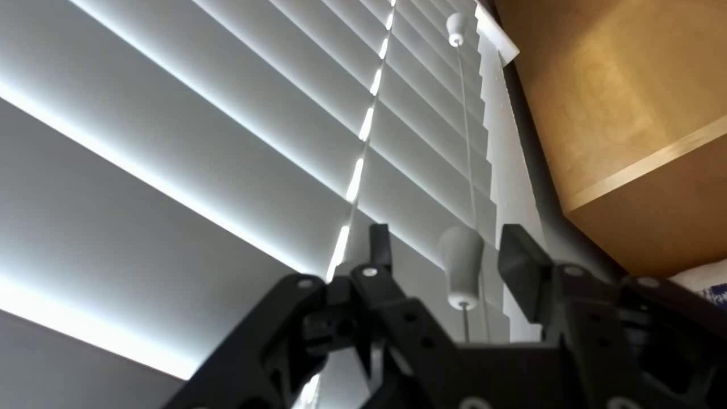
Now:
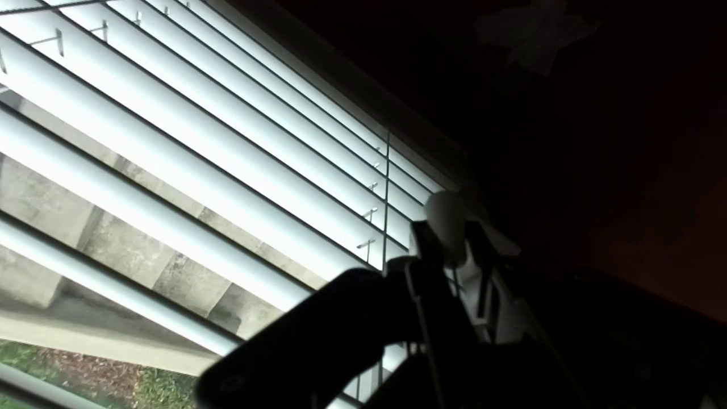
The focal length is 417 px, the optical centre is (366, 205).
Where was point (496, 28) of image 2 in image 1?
out of view
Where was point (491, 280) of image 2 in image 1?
on the gripper
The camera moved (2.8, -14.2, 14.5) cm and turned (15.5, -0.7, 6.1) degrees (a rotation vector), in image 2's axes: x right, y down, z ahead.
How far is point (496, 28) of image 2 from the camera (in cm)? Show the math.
Match in image 1: out of view, so can't triangulate
Estimated depth ≈ 86.7 cm
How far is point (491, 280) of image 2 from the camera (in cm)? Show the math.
Match in image 1: it moves with the camera, so can't triangulate
Estimated depth ≈ 12.7 cm
